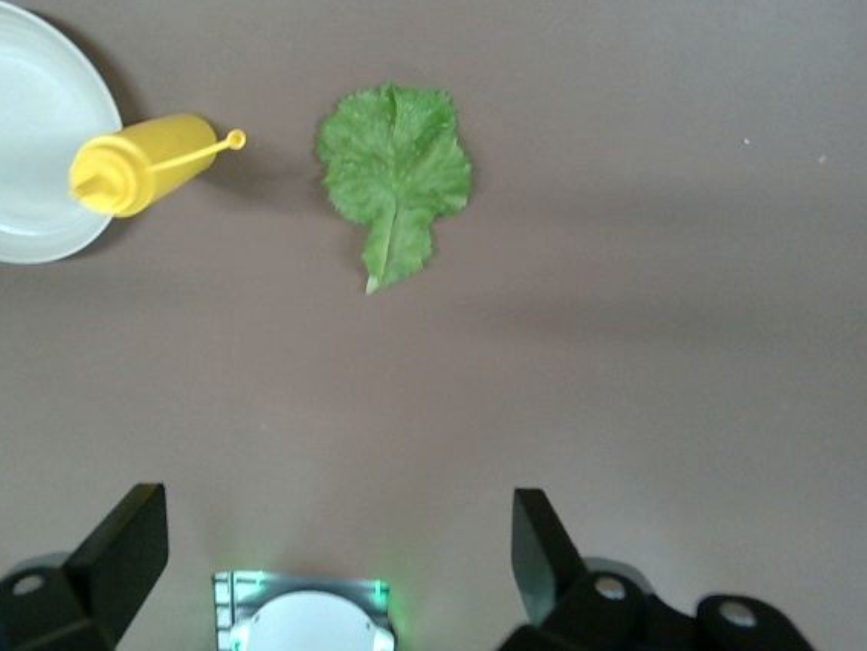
If the end effector wanted to touch the lettuce, how should it shift along each of its own axes? I need it in cm.
right: 2.3 cm, up: 11.5 cm and forward: 31.0 cm
